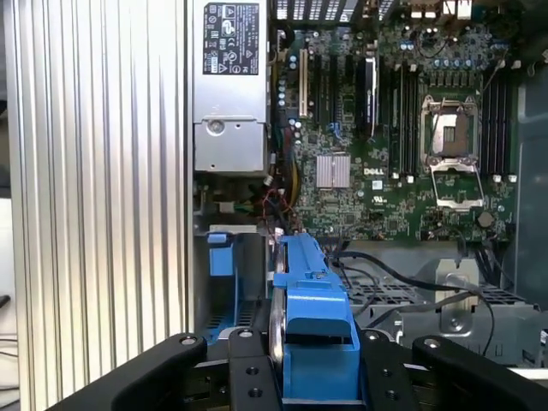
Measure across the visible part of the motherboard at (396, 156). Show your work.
Actual size ≈ 29.1 cm
Edge pixels: (396, 22), (396, 239)
Size in pixels = 239 - 22 = 217 px
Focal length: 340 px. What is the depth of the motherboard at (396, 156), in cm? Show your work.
Distance = focal length × actual size / size in pixels = 340 × 29.1 / 217 = 45.6 cm
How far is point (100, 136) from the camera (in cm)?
48.1
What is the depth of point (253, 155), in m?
0.311
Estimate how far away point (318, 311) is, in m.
0.098
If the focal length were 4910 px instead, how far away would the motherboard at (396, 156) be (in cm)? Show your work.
Distance = focal length × actual size / size in pixels = 4910 × 29.1 / 217 = 658.4 cm
